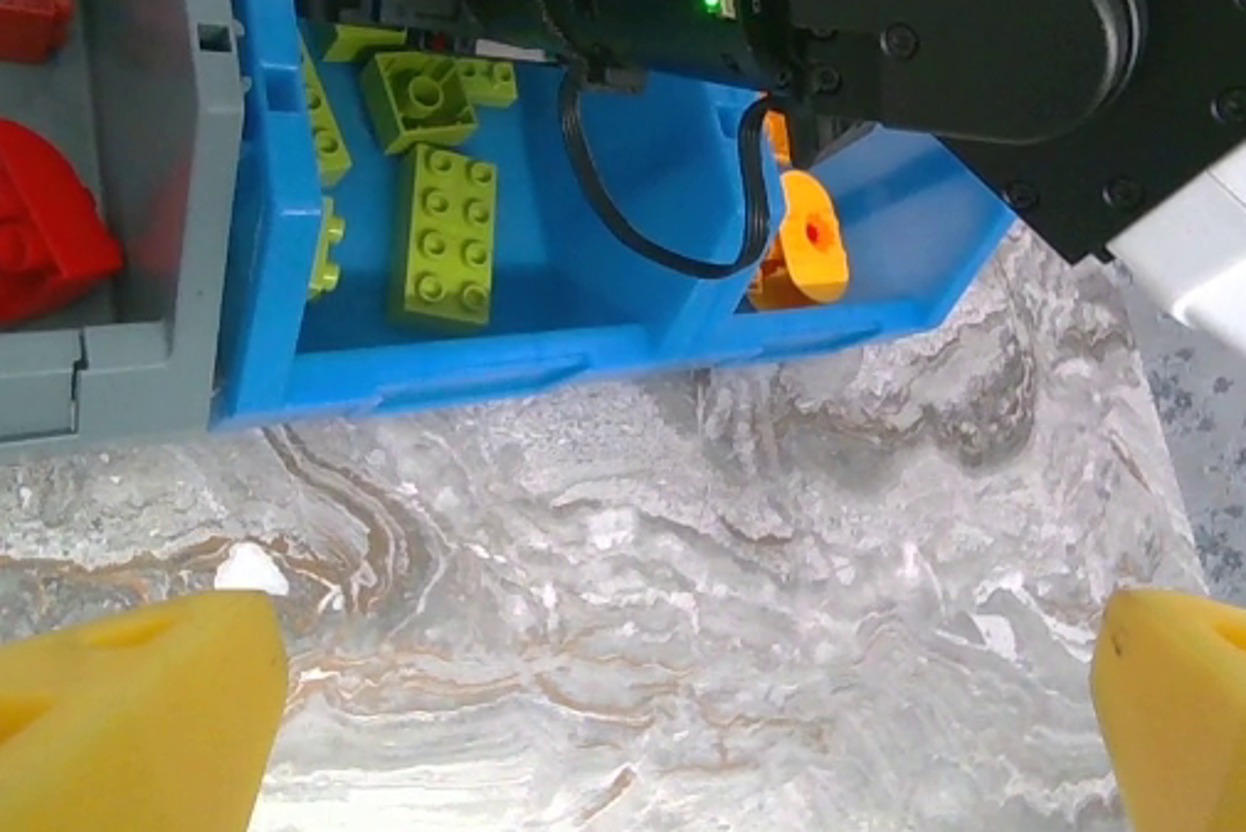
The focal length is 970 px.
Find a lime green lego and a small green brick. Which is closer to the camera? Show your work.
Lime green lego: pixel (445, 243), depth ≈ 33.9 cm
Small green brick: pixel (489, 80), depth ≈ 39.0 cm
Depths: 33.9 < 39.0
Closer to the camera: lime green lego
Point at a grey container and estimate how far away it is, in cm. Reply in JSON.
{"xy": [136, 99], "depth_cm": 25.4}
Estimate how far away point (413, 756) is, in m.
0.306
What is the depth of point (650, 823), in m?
0.346
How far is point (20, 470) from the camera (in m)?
0.267
